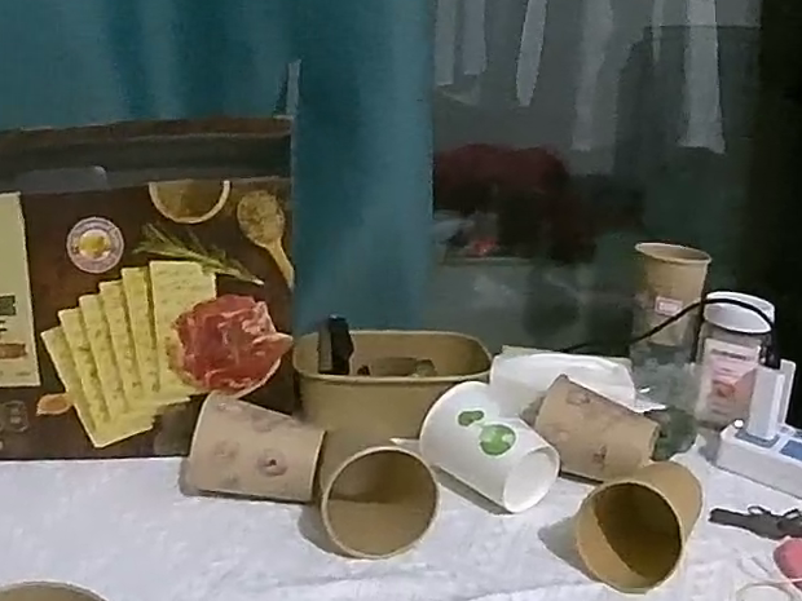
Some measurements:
At the same distance, could all of the cracker box located at (66, 290) be captured in a frame sized to just contain the white cup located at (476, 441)?
=> no
A slot cut to match the width of the cracker box located at (66, 290) is used for the white cup. Is the slot too wide or too narrow for it?
=> too wide
If you ran np.fliplr on the photo, which side would the cracker box located at (66, 290) appear on, left or right?
=> right
